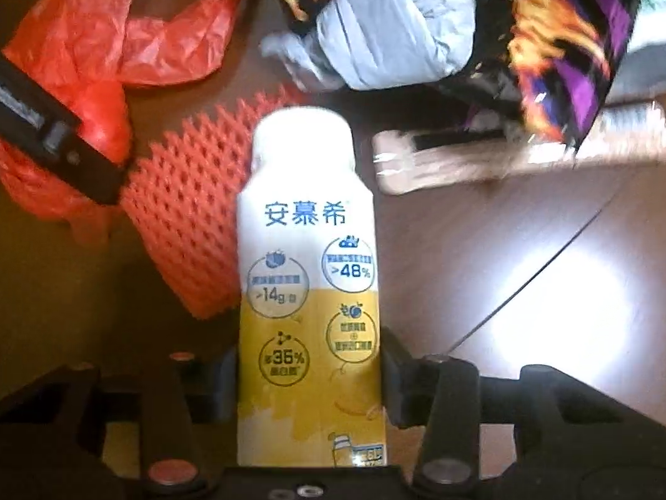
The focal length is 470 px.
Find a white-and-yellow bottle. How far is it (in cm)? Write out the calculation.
Pixel: (306, 278)
Edges: (240, 287), (378, 287)
Span in the image = 378 − 240 = 138 px
Actual span ≈ 3.8 cm
Depth = focal length × actual span ÷ span in the image = 470 × 3.8 ÷ 138 = 12.9 cm
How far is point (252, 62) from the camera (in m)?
0.234
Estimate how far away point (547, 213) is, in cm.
20.3
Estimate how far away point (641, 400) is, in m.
0.181
